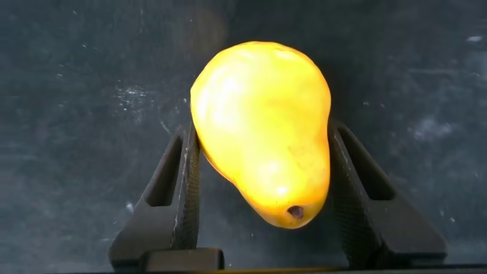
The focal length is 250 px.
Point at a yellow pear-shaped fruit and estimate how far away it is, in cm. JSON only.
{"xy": [261, 100], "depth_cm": 8.9}
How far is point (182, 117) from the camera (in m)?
0.160
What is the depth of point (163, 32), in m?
0.139
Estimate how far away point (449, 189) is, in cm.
19.5
